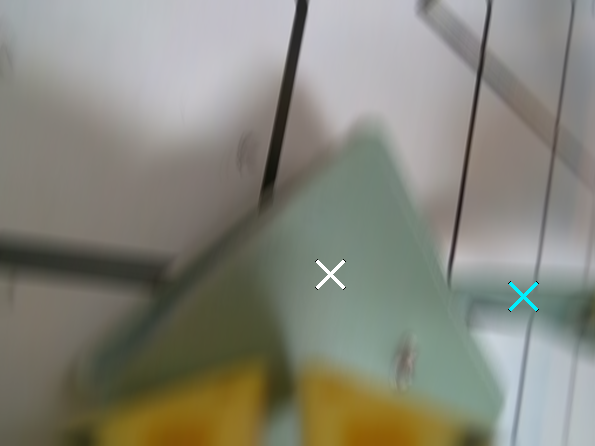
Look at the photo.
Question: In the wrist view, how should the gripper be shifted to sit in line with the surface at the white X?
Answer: 11 mm right and 20 mm up

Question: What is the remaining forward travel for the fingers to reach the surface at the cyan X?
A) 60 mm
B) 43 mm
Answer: B

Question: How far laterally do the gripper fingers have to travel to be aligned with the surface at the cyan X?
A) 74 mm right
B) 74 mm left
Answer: A

